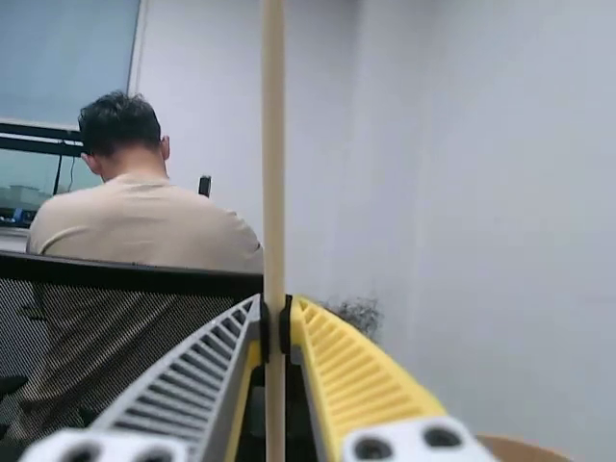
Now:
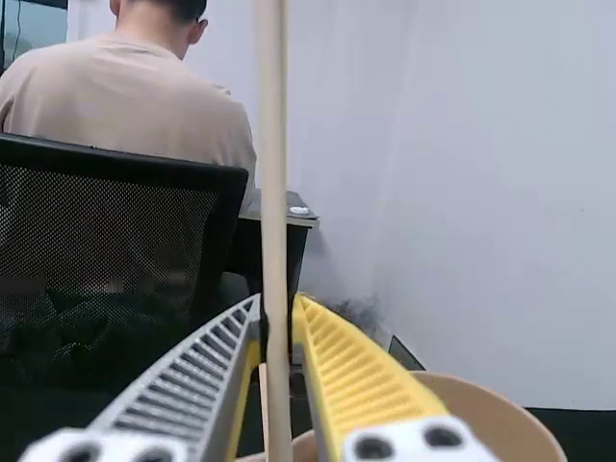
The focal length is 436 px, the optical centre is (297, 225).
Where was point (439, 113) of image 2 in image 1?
[456, 228]
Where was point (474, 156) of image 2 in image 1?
[498, 266]
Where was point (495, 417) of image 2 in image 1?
out of view
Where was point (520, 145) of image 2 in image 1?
[541, 252]
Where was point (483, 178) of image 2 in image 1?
[511, 287]
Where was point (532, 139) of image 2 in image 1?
[552, 245]
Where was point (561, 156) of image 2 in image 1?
[584, 259]
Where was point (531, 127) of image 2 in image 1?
[549, 234]
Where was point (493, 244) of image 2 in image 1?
[534, 355]
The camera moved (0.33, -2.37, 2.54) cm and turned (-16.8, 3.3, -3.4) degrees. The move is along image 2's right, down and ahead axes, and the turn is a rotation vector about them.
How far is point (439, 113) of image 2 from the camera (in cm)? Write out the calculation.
Same point in image 1: (456, 228)
Lens distortion: small
With the camera's turn undone = (456, 228) rotated by (16.8, -3.3, 3.4) degrees = (437, 107)
Shift in y = 107 − 113 = -6 px, too small to triangulate
Depth by eye ≈ 121.4 cm
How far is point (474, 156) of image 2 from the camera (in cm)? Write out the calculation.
Same point in image 1: (498, 266)
Lens distortion: small
With the camera's turn undone = (498, 266) rotated by (16.8, -3.3, 3.4) degrees = (471, 149)
Shift in y = 149 − 156 = -7 px, too small to triangulate
Depth by eye ≈ 106.9 cm
